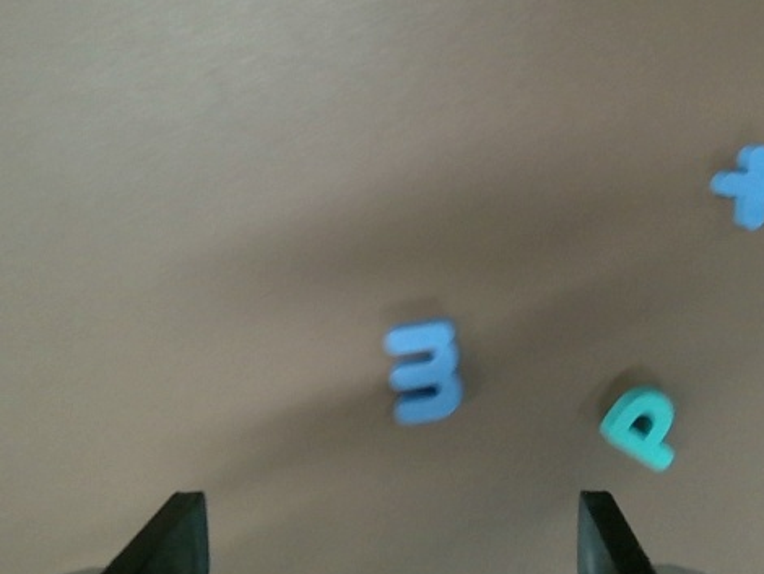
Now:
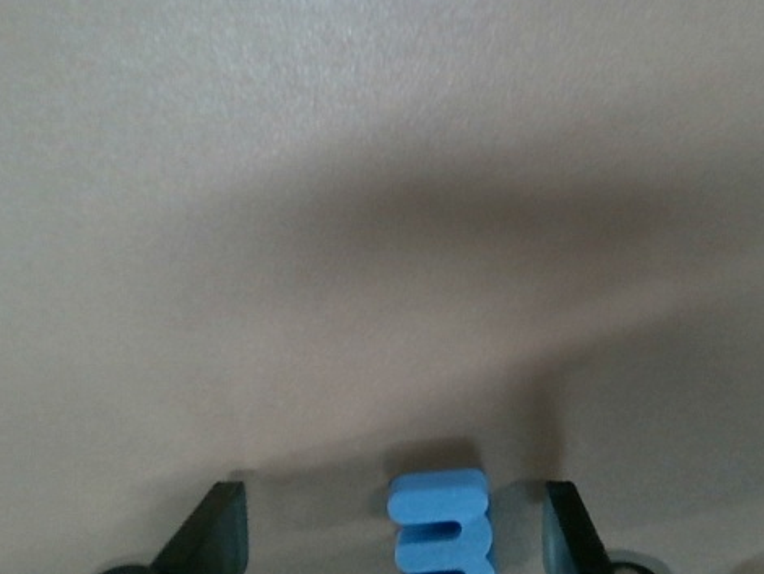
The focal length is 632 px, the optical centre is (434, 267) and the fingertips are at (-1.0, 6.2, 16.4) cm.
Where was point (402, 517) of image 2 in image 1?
[393, 349]
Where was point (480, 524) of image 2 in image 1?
[448, 349]
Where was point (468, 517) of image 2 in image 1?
[440, 346]
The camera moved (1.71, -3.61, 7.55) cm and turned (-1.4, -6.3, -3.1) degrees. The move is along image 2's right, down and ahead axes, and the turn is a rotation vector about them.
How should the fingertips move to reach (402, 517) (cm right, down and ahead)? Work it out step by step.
In image 1: (393, 349)
Lens distortion: small
With the camera's turn undone = (393, 349) rotated by (1.4, 6.3, 3.1) degrees = (459, 333)
Shift in y = 333 - 517 = -184 px
Pixels from centre = 333 - 267 = 66 px
Depth = (focal length * move down - pixels from centre * move ahead) / shift = (632 * (-3.61) - 66 * 7.55) / (-184) = (-2281.52 - 498.3) / (-184) = -2779.82 / (-184) = 15.1 cm
Right of the camera = (x - centre x) * depth / focal length = (402 - 434) * 15.1 / 632 = -0.8 cm
Down from the camera = (y - centre y) * depth / focal length = (517 - 267) * 15.1 / 632 = 6.0 cm
From the fingertips = (right, down, depth) - fingertips = (-0.8, 6.0, 15.1) - (-1.0, 6.2, 16.4) = (0.2, -0.2, -1.3) cm
Between the fingers? yes
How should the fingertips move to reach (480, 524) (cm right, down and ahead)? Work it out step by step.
In image 1: (448, 349)
Lens distortion: small
With the camera's turn undone = (448, 349) rotated by (1.4, 6.3, 3.1) degrees = (514, 336)
Shift in y = 336 - 524 = -188 px
Pixels from centre = 336 - 267 = 69 px
Depth = (focal length * move down - pixels from centre * move ahead) / shift = (632 * (-3.61) - 69 * 7.55) / (-188) = (-2281.52 - 520.95) / (-188) = -2802.47 / (-188) = 14.9 cm
Right of the camera = (x - centre x) * depth / focal length = (480 - 434) * 14.9 / 632 = 1.1 cm
Down from the camera = (y - centre y) * depth / focal length = (524 - 267) * 14.9 / 632 = 6.1 cm
From the fingertips = (right, down, depth) - fingertips = (1.1, 6.1, 14.9) - (-1.0, 6.2, 16.4) = (2.1, -0.1, -1.5) cm
Between the fingers? maybe
